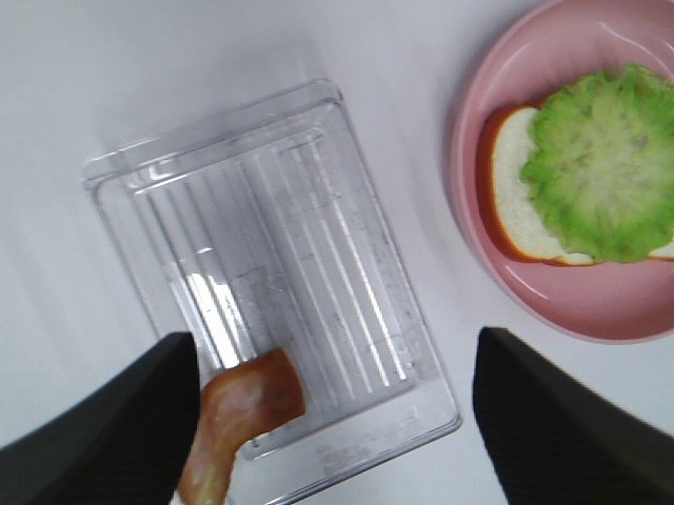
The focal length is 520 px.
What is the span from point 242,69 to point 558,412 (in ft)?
0.861

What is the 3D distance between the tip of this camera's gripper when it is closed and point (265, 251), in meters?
0.192

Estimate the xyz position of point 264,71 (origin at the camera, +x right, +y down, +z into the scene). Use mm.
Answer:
(-40, -92, 301)

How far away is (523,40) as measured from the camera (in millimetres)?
310

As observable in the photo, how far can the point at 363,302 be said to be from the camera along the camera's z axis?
0.319 metres

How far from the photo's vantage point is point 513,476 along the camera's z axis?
0.101 metres

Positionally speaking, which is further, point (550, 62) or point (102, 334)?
point (550, 62)

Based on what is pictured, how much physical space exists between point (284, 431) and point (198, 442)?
2.85 inches

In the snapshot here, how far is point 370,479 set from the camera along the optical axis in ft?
1.070

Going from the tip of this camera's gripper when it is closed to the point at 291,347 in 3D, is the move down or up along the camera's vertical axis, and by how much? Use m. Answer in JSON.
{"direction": "down", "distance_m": 0.040}

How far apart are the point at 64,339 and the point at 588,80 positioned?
33.2 centimetres

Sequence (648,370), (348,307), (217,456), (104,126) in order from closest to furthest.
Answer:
(217,456), (104,126), (348,307), (648,370)

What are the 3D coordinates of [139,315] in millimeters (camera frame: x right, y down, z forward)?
(-111, 49, 298)

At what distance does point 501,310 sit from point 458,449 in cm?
9.3

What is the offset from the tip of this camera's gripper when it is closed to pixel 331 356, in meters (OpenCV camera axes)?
(-0.002, 0.046, 0.197)

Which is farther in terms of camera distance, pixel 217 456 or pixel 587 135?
pixel 587 135

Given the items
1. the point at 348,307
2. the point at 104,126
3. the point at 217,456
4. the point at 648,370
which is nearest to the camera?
the point at 217,456

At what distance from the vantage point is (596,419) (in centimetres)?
8.0

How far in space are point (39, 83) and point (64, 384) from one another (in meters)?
0.166

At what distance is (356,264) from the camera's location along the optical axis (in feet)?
1.038

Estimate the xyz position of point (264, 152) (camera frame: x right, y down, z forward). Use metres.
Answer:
(-0.041, -0.045, 0.303)

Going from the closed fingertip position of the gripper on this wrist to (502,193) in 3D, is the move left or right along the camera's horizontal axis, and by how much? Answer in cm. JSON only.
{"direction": "right", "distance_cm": 9.8}

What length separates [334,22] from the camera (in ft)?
1.002

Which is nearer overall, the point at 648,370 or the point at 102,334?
the point at 102,334

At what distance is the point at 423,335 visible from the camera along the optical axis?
0.327 m

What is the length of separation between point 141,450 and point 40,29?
10.60 inches

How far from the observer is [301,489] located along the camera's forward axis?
319mm
